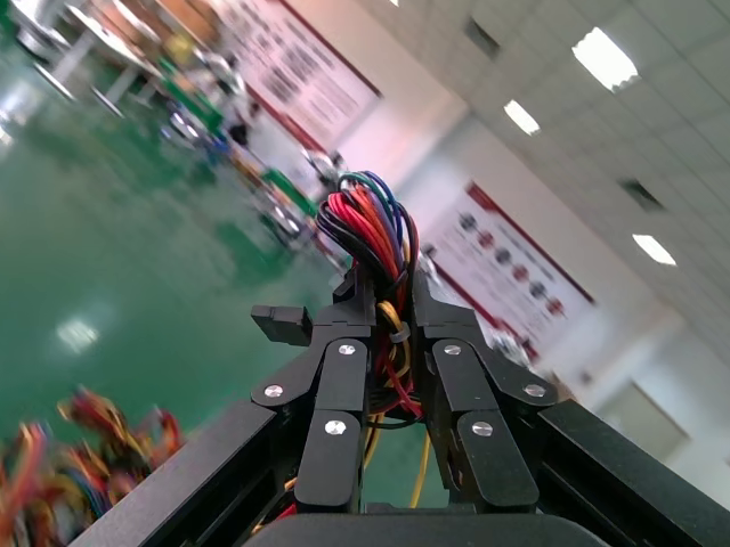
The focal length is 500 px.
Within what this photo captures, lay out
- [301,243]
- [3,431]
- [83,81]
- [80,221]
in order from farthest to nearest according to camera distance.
[301,243]
[83,81]
[80,221]
[3,431]

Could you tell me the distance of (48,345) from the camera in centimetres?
181.4

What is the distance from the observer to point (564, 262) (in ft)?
20.874

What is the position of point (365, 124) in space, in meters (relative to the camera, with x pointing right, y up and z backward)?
(0.007, 1.884, -6.325)

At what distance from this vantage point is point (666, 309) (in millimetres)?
6332

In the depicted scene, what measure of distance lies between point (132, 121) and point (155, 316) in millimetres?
2973

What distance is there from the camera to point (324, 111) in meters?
6.332

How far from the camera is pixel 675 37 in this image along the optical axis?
306.2 cm

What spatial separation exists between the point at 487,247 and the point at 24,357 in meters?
5.484

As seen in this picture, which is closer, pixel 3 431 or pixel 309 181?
pixel 3 431

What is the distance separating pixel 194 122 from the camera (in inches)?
219.83

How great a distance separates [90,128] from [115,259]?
170.8cm

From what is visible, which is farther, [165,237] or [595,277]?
[595,277]

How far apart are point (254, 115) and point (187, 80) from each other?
0.934 meters

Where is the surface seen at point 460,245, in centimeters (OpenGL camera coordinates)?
(122.1, 35.6, -641.1)

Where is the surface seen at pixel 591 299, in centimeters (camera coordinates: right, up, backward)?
(288.9, -33.0, -636.0)

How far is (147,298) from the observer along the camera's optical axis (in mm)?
2546

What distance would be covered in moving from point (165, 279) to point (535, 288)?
4878 mm

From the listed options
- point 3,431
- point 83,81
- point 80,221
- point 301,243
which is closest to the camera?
point 3,431

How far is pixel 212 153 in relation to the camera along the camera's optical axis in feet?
19.047

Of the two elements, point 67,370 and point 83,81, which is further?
point 83,81

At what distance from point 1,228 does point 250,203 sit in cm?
344.4

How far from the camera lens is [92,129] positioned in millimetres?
3766
